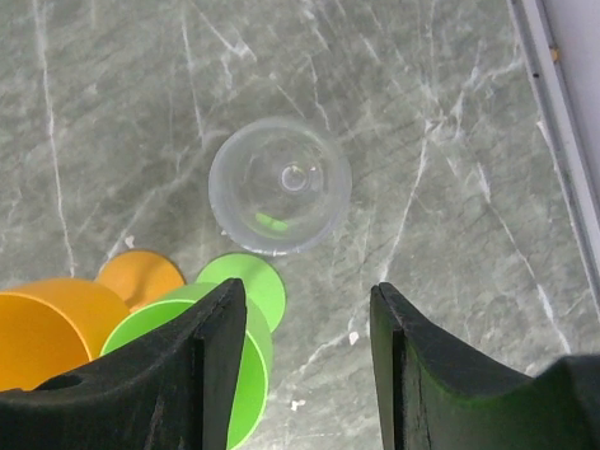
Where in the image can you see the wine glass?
(280, 187)

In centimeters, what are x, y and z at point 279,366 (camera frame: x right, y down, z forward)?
(-1.7, 11.6, 40.8)

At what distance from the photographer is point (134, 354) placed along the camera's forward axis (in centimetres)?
9.1

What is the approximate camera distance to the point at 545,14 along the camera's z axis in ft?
1.26

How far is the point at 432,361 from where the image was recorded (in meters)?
0.08

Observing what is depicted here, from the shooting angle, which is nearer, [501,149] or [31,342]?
[31,342]

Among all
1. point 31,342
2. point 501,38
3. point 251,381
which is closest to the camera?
point 251,381

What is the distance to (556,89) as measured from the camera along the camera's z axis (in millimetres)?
380

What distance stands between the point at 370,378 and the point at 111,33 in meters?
0.34

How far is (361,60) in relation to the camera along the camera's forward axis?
0.38 meters

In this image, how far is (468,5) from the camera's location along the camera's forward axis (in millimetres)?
375

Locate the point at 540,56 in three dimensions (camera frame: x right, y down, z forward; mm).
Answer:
(187, -131, 377)

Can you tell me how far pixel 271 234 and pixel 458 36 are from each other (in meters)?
0.25

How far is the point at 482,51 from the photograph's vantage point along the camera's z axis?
0.38 m

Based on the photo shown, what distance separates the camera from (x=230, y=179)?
0.723ft

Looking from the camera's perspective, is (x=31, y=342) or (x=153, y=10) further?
(x=153, y=10)

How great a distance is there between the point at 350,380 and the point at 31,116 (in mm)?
328

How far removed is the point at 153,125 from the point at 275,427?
0.864ft
